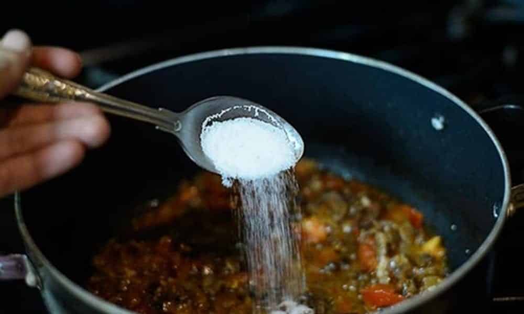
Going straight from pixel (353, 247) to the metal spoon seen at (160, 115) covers 13.1 cm.
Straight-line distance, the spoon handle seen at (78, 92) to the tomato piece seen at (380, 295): 17.9 cm.
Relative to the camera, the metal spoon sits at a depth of 60.4 cm.
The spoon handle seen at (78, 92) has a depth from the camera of 57.7 cm.
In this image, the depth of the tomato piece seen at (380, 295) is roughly 62.2 cm.
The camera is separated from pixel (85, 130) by 57.0 cm.
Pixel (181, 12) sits 77.7 cm from the camera.
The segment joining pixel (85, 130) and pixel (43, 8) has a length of 19.7 cm.
